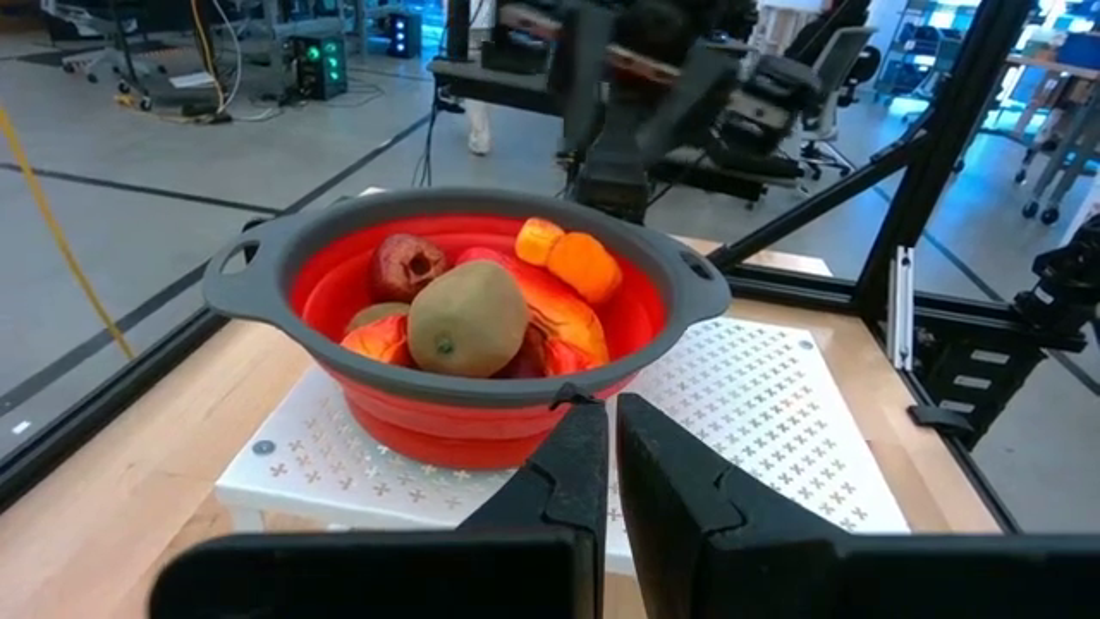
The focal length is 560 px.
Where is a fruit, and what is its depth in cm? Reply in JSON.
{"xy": [468, 312], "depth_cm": 22.2}
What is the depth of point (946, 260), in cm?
312.6
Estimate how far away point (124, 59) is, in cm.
380.8
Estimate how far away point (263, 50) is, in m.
4.208
